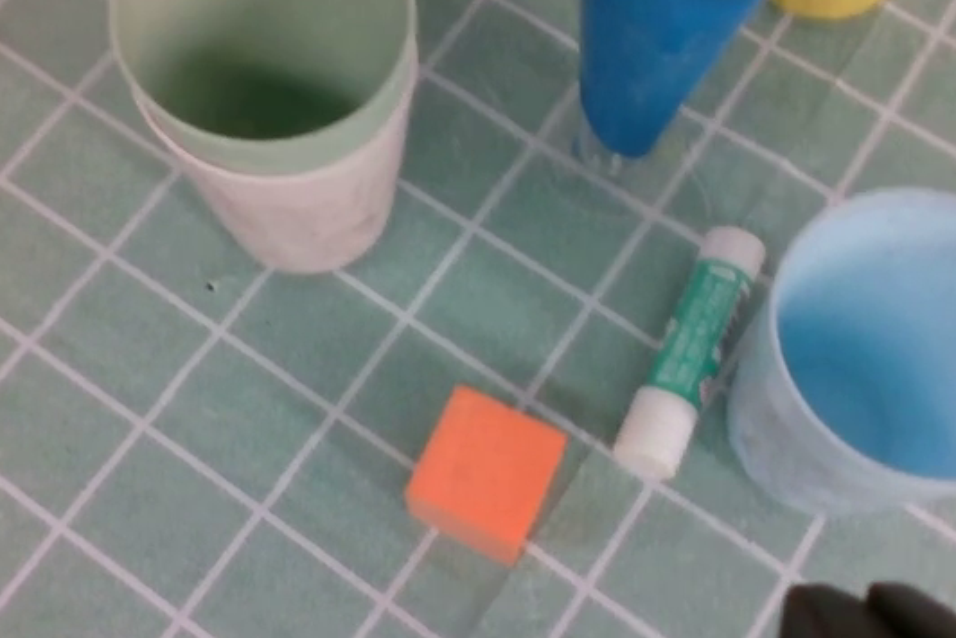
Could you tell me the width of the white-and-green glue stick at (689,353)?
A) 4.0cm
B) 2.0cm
B

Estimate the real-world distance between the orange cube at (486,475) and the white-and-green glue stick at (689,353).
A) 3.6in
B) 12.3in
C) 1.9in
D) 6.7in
A

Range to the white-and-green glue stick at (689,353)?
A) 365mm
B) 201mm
A

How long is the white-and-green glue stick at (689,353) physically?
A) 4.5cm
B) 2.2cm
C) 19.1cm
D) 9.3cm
D

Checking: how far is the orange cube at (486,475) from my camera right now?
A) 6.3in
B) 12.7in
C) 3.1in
B

